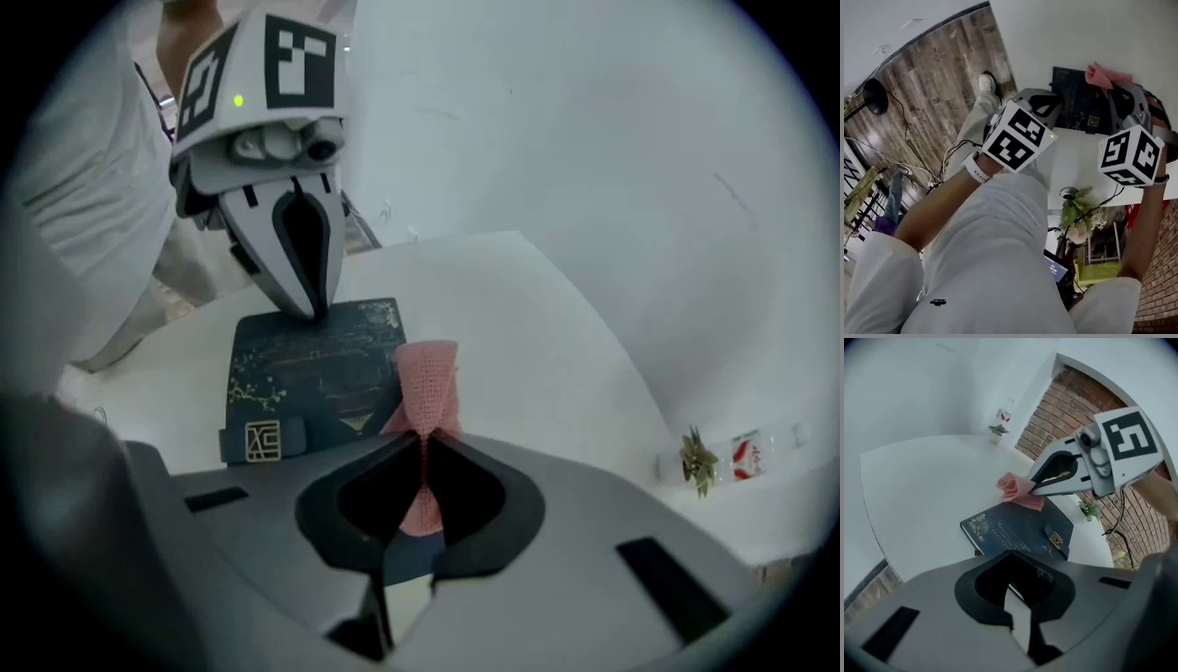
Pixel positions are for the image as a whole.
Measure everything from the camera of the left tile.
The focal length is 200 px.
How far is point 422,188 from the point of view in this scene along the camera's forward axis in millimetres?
660

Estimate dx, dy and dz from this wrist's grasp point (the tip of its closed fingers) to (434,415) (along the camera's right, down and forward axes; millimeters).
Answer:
(13, -8, -1)

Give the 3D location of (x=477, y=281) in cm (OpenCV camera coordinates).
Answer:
(6.6, -6.3, 23.3)

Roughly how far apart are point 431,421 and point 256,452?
11.1cm

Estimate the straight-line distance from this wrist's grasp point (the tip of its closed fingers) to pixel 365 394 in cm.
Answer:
4.1

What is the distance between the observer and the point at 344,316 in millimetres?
158

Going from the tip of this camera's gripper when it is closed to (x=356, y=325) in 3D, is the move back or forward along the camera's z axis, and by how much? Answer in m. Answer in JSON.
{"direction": "forward", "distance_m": 0.049}

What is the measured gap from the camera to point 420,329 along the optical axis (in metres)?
0.181

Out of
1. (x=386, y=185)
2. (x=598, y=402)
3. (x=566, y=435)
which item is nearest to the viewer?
(x=566, y=435)

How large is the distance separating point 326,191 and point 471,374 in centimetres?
19.1

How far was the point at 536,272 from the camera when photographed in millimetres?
279

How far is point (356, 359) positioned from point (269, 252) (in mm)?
91

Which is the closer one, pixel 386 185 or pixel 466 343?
pixel 466 343

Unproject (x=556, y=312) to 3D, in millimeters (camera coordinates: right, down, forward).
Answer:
(181, -30, 240)

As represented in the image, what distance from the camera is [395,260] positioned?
0.737ft

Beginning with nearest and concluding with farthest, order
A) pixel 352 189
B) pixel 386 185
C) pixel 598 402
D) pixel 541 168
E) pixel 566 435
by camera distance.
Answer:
pixel 566 435, pixel 598 402, pixel 541 168, pixel 386 185, pixel 352 189

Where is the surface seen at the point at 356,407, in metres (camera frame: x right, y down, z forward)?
(-0.044, 0.049, 0.124)

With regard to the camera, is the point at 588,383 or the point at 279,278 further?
the point at 588,383

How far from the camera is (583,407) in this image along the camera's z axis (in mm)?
173

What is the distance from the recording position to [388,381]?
138mm

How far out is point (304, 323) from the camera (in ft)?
0.484

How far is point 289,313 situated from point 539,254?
0.374m

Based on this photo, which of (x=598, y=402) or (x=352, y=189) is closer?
(x=598, y=402)

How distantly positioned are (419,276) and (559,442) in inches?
8.70

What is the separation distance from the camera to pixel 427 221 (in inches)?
28.25

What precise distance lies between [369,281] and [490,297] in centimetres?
13.7

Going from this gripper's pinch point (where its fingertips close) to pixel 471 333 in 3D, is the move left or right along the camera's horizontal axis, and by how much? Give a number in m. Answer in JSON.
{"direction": "right", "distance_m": 0.055}
